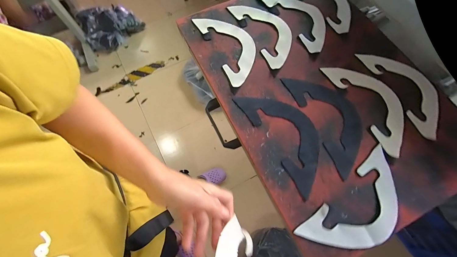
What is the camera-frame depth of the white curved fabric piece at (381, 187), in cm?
40.7
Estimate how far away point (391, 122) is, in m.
0.485
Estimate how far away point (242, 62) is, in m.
0.553
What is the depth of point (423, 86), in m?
0.498
